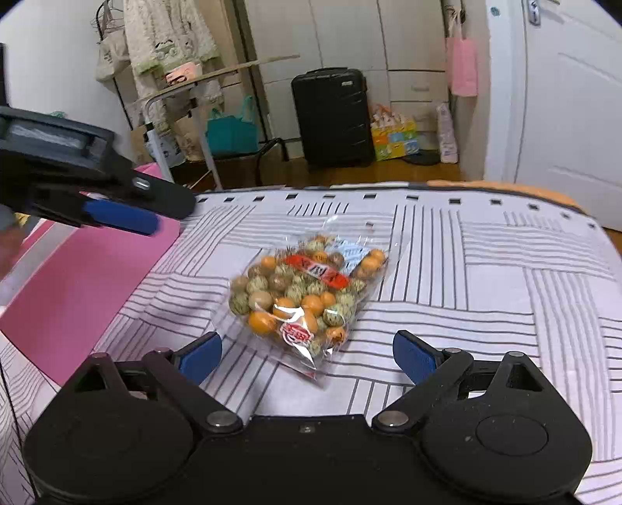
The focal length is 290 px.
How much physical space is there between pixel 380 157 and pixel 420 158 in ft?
0.739

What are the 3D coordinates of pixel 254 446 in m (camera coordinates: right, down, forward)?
(-0.010, 0.033, 0.046)

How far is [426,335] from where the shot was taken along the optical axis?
0.657 feet

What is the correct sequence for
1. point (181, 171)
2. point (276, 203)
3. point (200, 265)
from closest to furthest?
point (200, 265) < point (276, 203) < point (181, 171)

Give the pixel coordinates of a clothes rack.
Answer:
[100, 23]

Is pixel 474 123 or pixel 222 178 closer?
pixel 474 123

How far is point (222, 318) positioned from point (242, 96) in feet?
5.582

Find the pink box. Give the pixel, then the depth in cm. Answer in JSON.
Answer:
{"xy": [86, 280], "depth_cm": 23.0}

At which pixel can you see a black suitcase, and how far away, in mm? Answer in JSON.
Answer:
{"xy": [332, 117], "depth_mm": 1297}

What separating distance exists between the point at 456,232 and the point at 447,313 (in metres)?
0.115

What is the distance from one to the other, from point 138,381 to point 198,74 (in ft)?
3.988

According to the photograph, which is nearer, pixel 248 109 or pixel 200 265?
pixel 200 265

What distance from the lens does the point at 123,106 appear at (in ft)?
4.686

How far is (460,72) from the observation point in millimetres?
856

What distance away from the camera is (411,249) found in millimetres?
277

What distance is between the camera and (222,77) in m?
1.448

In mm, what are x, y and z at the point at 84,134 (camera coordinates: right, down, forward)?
(-97, -59, 88)

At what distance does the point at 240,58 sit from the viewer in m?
1.345

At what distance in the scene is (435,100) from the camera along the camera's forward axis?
1.319 metres

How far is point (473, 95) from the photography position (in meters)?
0.894
